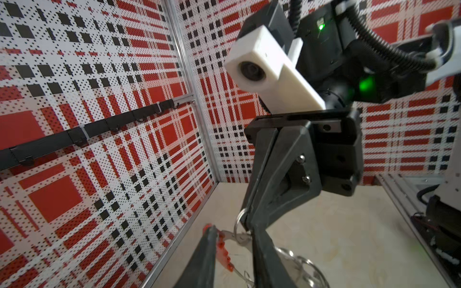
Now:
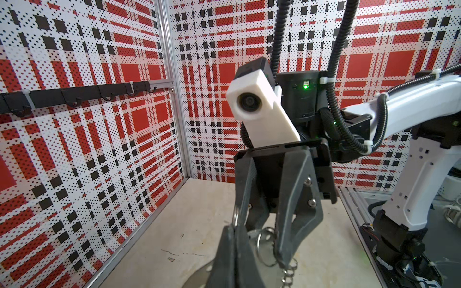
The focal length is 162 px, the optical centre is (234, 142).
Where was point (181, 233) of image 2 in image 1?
hidden
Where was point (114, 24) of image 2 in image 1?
[138, 55]
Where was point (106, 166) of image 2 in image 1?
[146, 179]
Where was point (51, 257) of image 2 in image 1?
[113, 259]
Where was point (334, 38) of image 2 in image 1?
hidden
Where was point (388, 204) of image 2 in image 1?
[442, 188]
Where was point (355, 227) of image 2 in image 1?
[405, 218]
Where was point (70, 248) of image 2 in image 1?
[126, 252]
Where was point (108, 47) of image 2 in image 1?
[136, 76]
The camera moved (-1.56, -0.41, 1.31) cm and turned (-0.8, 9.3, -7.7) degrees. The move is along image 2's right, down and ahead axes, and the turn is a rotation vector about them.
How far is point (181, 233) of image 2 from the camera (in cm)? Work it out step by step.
Same point in image 1: hidden, so can't triangulate
Depth ≈ 55.8 cm
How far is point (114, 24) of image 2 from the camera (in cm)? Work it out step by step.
Same point in image 1: (138, 55)
Lens distortion: small, but non-square pixels can throw off triangulation
Depth ≈ 47.4 cm
